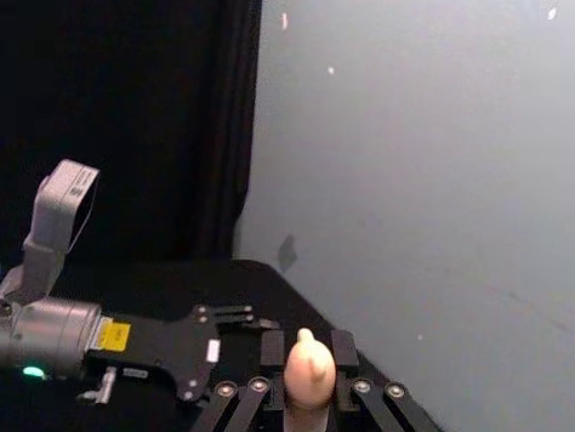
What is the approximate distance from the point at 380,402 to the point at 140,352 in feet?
0.90

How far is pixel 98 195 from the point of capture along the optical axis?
89.2 centimetres

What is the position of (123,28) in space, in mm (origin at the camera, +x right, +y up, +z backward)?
(-292, 333, -829)

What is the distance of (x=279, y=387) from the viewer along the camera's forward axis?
0.14 metres

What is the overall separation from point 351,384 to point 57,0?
33.24 inches

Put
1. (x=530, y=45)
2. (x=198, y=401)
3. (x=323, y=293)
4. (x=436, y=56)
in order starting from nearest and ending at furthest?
(x=198, y=401)
(x=530, y=45)
(x=436, y=56)
(x=323, y=293)

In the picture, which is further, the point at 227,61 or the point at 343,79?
the point at 227,61

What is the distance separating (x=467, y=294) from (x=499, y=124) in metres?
0.18

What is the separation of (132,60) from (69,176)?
0.65 meters

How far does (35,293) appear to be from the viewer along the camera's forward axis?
32.2 cm

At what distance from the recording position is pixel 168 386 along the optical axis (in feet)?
1.21

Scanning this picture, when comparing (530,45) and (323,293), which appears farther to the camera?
(323,293)

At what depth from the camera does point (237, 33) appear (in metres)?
0.92

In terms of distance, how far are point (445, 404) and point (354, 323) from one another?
0.588ft

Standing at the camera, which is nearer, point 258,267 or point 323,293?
point 323,293

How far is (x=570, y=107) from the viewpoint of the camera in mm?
412

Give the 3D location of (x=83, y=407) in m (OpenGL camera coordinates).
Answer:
(-0.209, -0.196, -0.494)

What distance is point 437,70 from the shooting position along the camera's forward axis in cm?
54.5

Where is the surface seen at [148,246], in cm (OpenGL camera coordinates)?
(-28.3, -6.2, -97.4)

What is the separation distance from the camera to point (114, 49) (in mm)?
832

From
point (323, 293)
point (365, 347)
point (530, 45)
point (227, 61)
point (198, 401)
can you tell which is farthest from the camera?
point (227, 61)

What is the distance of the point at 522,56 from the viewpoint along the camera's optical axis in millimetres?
451

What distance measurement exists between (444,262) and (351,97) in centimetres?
28.1
